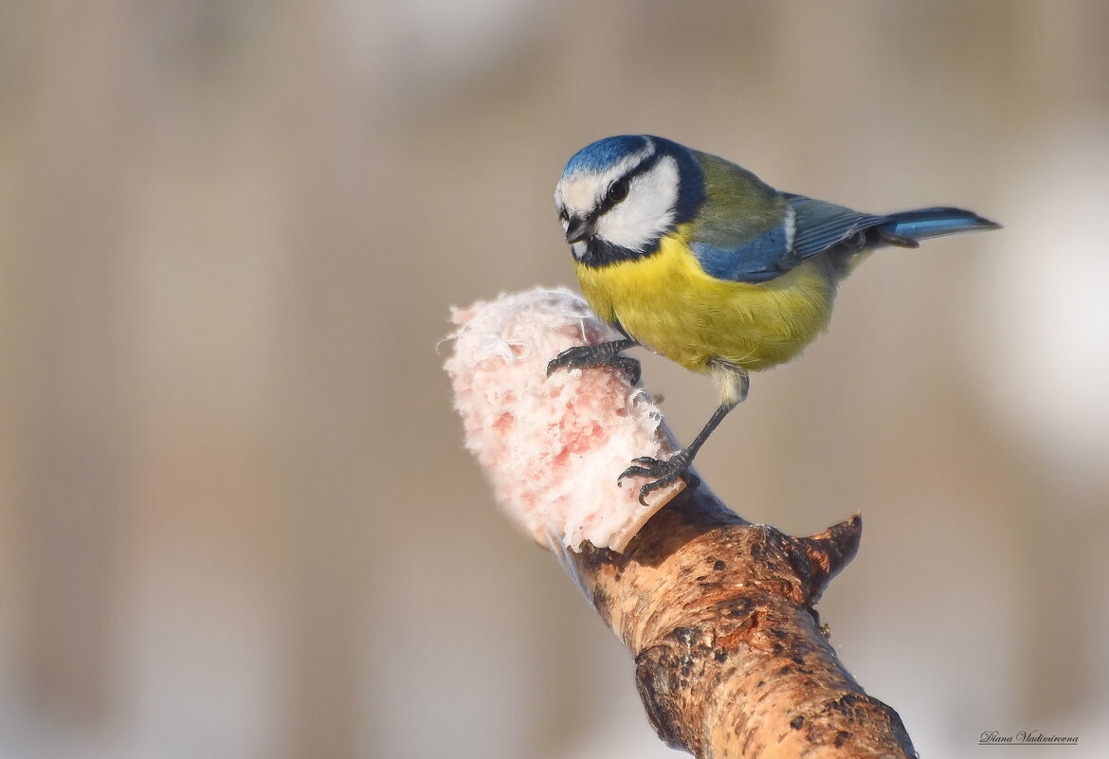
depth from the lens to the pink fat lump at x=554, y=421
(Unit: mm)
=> Estimated at 330 millimeters.
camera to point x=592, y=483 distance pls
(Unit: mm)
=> It's about 323 millimeters away.
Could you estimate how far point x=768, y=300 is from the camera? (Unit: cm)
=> About 38.8 centimeters from the camera.
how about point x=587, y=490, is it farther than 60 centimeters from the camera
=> No.
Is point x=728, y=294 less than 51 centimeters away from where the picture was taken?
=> Yes.
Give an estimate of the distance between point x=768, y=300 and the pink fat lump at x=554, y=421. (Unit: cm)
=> Estimated: 8.4 centimeters.
